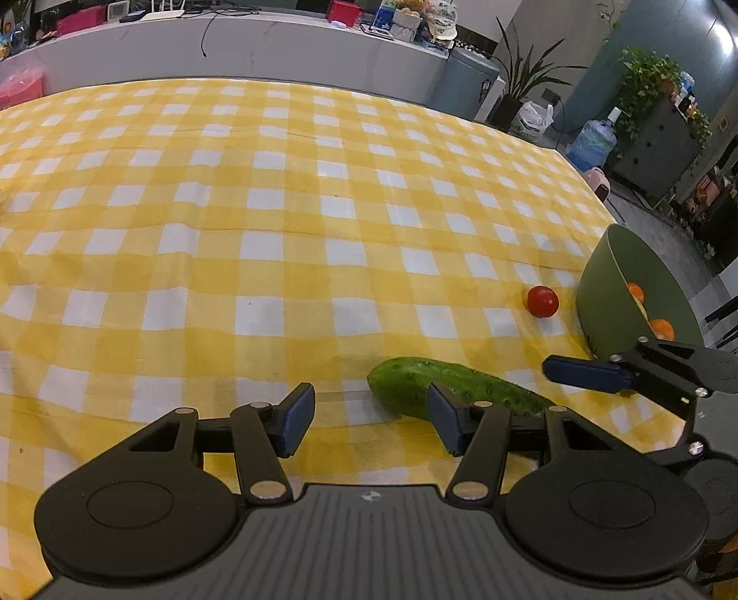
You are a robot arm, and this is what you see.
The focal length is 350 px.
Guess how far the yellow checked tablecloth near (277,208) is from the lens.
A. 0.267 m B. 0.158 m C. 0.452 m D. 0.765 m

A

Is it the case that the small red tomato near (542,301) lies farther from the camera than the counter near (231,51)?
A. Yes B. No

B

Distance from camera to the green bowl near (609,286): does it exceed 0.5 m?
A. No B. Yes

A

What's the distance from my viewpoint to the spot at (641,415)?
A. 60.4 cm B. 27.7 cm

B

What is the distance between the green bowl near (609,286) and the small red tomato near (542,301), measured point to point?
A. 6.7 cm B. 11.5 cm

A

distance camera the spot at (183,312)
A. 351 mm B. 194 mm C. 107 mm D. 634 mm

B

